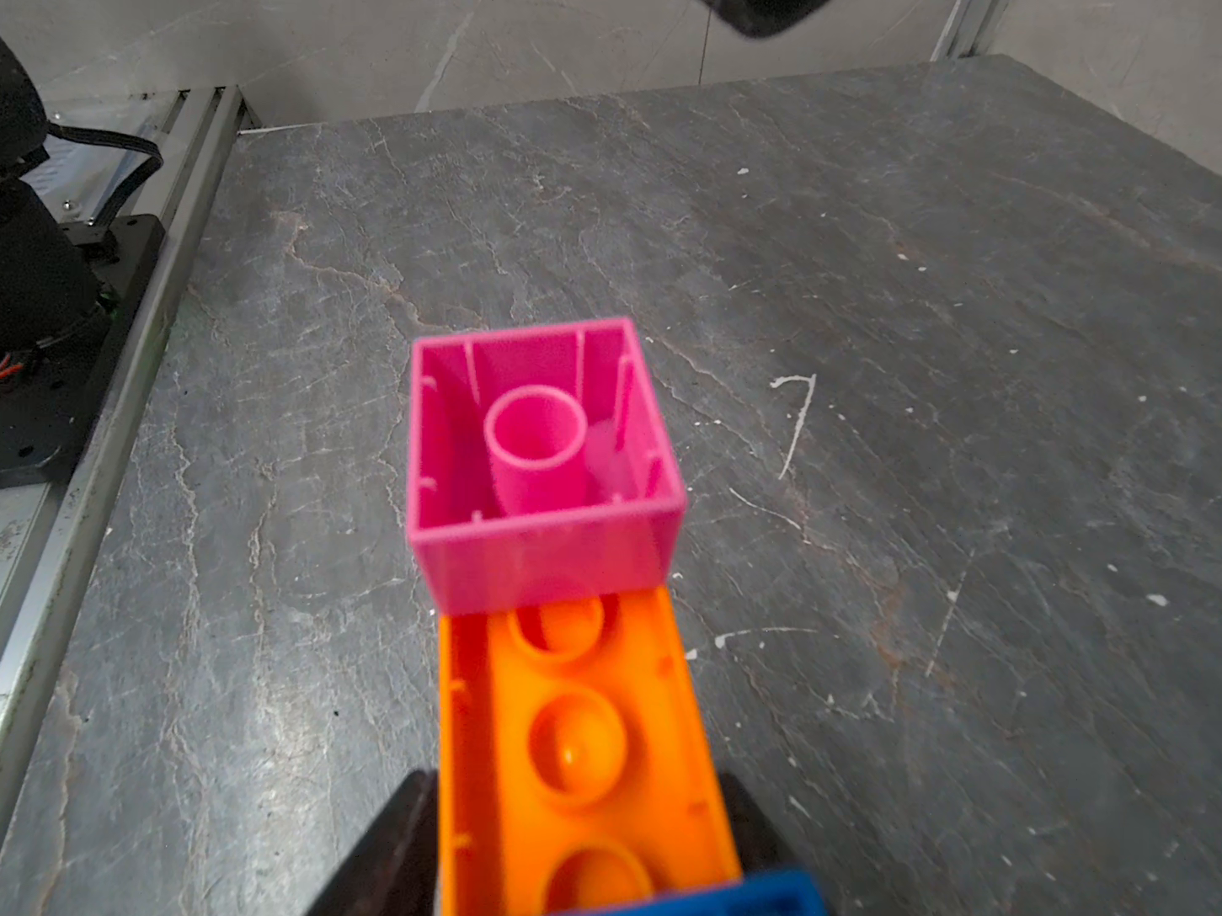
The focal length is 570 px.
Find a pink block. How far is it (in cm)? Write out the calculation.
Pixel: (543, 476)
Opposite edges: (527, 328), (555, 600)
Size in the image = sqrt((555 - 527)^2 + (600 - 328)^2) = 273 px
Physical size: about 3.6 cm
Depth = focal length * physical size / size in the image = 570 * 3.6 / 273 = 7.5 cm
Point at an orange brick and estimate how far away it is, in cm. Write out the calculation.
Pixel: (583, 813)
Opposite edges: (440, 777), (702, 729)
Size in the image = sqrt((702 - 440)^2 + (777 - 729)^2) = 266 px
Physical size: about 3.2 cm
Depth = focal length * physical size / size in the image = 570 * 3.2 / 266 = 6.9 cm
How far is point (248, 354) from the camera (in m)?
0.302
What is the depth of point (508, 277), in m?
0.339
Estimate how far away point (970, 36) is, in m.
0.579
